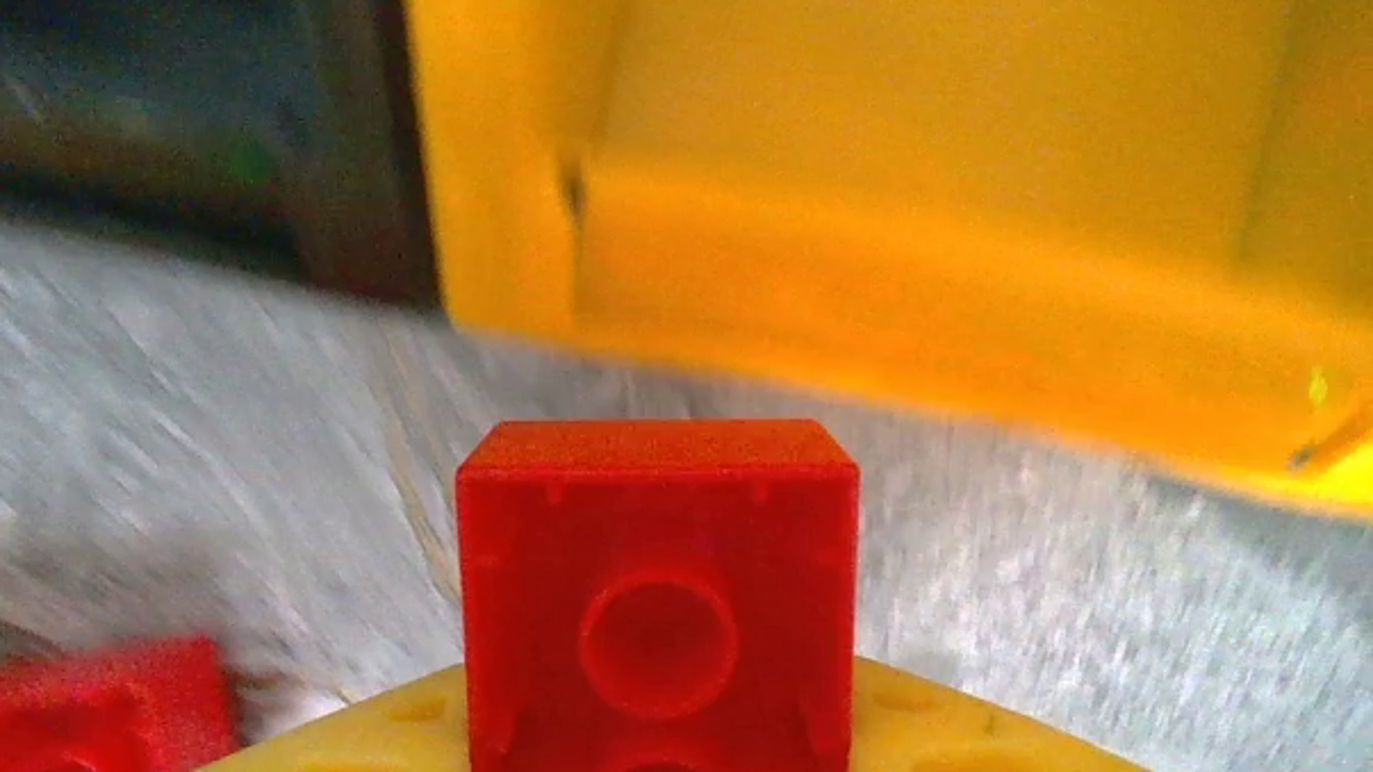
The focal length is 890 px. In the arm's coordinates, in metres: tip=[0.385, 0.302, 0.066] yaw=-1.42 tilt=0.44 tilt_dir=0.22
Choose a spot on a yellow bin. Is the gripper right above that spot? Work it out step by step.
Yellow bin: at (971, 119)
Where the gripper would land: (657, 708)
Gap right in the picture ≈ 0.047 m
Gap up in the picture ≈ 0.073 m
Picture right, in the arm's axes = (cos(yaw), sin(yaw)) = (cos(-1.42), sin(-1.42)) = (0.150, -0.989)
Picture up, in the arm's axes = (-sin(yaw), cos(yaw)) = (0.989, 0.150)
Move = gap right × picture right + gap up × picture up = 0.047 × (0.150, -0.989) + 0.073 × (0.989, 0.150) = (0.079, -0.036) m
Target = tip + move = (0.385, 0.302) + (0.079, -0.036) = (0.464, 0.266) m
Distance to move = √(0.079² + (-0.036)²) = 0.087 m
Lined up (within 0.02 m)? 0.087 ≥ 0.02, so no
